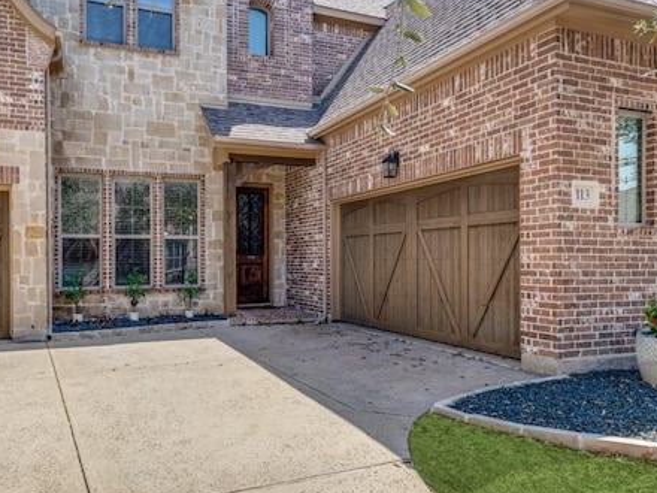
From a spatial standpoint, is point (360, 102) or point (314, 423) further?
point (360, 102)

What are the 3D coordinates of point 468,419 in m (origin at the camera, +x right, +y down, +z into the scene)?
(1.11, 1.40, 4.24)

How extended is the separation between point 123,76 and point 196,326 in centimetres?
489

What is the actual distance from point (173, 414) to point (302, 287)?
6.68m

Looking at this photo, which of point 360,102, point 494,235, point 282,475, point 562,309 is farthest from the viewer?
point 360,102

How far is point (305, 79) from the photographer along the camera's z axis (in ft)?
37.7

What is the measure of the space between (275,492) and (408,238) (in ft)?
18.8

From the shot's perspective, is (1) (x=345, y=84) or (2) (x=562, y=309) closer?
(2) (x=562, y=309)

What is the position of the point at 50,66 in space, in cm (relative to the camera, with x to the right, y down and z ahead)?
(-470, -304, 819)

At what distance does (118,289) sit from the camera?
9.10 metres

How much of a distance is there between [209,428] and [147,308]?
587 cm

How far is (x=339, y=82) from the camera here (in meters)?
11.7

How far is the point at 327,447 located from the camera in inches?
145

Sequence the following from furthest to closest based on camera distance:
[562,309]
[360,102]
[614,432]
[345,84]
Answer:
1. [345,84]
2. [360,102]
3. [562,309]
4. [614,432]

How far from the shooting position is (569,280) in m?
5.70

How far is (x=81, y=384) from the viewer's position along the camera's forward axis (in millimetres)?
5136

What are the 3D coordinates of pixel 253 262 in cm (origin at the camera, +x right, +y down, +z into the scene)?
(-171, 35, 1129)

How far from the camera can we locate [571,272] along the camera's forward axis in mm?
5711

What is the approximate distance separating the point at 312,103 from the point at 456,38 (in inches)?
191

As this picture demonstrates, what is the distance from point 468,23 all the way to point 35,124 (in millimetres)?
6604

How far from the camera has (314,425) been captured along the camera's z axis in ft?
13.6

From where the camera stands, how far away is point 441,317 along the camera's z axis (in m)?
7.61
